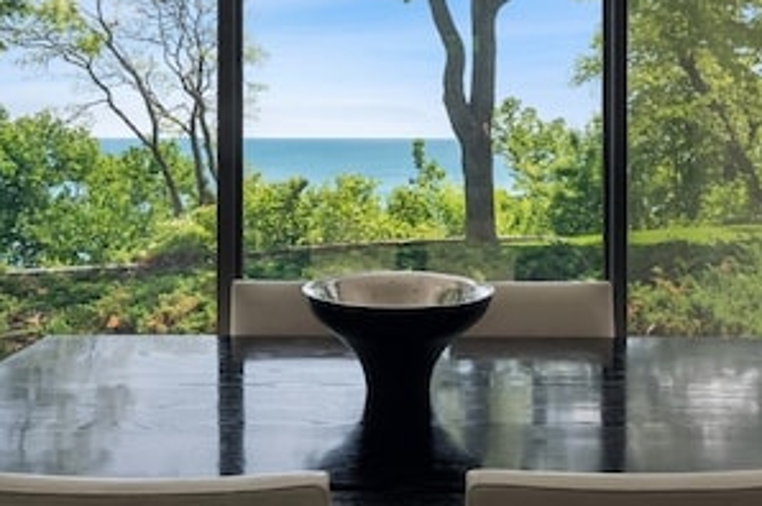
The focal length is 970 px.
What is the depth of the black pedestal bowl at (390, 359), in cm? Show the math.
Edge pixels: (302, 293), (494, 293)
Real span ~ 30.1 cm
Span in the image = 494 - 302 = 192 px
Distance from the camera = focal length * real span / span in the image = 970 * 30.1 / 192 = 152.1 cm
